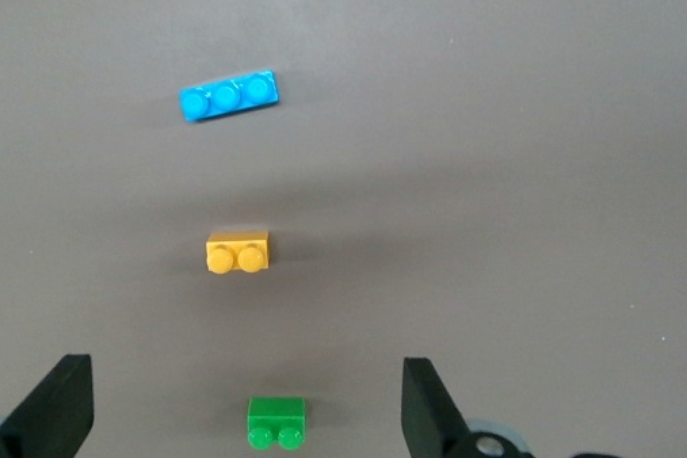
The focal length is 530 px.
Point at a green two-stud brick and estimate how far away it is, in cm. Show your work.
Pixel: (278, 423)
Edges: (247, 424), (305, 424)
Size in the image = 305 - 247 = 58 px
Physical size ≈ 6.4 cm
Depth = focal length * physical size / size in the image = 530 * 6.4 / 58 = 58.5 cm
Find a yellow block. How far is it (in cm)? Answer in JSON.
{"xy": [236, 250], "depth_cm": 54.2}
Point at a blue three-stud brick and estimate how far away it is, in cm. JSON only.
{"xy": [228, 95], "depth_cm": 50.7}
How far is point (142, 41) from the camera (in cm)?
54.5
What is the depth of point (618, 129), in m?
0.554
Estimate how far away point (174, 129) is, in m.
0.560
